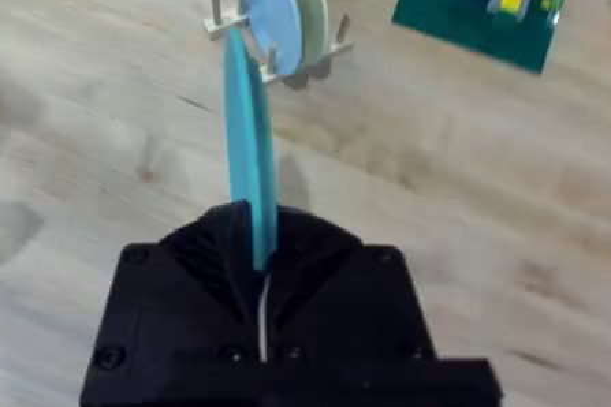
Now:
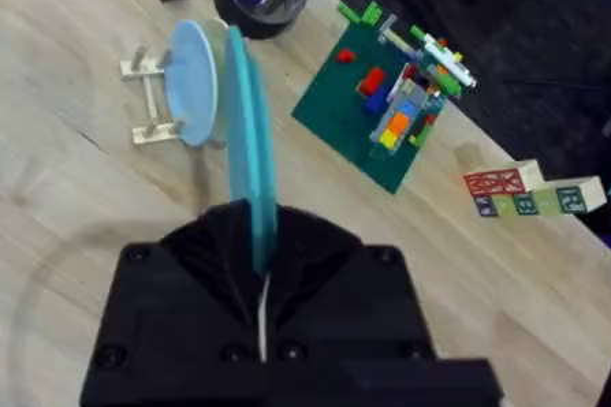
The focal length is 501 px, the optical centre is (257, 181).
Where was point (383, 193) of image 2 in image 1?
[525, 76]
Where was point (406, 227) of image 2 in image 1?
[567, 108]
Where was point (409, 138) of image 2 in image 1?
[541, 0]
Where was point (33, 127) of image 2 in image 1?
[143, 106]
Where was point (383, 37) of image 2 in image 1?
out of view
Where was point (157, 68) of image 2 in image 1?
[240, 16]
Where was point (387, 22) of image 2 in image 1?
out of view
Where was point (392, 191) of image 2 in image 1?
[538, 71]
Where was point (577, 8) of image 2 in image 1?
out of view
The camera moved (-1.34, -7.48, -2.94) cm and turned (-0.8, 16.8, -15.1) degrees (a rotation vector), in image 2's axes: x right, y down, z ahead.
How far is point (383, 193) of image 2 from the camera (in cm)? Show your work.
Same point in image 1: (525, 76)
Lens distortion: small
Without the rotation = (525, 76) rotated by (0.8, -16.8, 15.1) degrees = (376, 128)
Parallax in y = 128 - 193 = -65 px
Pixels from centre = 128 - 181 = -53 px
Depth = (focal length * move down - pixels from centre * move ahead) / parallax = (501 * (-7.48) - (-53) * (-2.94)) / (-65) = (-3747.48 - 155.82) / (-65) = -3903.3 / (-65) = 60.1 cm
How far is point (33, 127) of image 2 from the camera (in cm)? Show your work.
Same point in image 1: (143, 106)
Lens distortion: small
Without the rotation = (143, 106) rotated by (0.8, -16.8, 15.1) degrees = (2, 39)
Parallax in y = 39 - 127 = -88 px
Pixels from centre = 39 - 181 = -142 px
Depth = (focal length * move down - pixels from centre * move ahead) / parallax = (501 * (-7.48) - (-142) * (-2.94)) / (-88) = (-3747.48 - 417.48) / (-88) = -4164.96 / (-88) = 47.3 cm
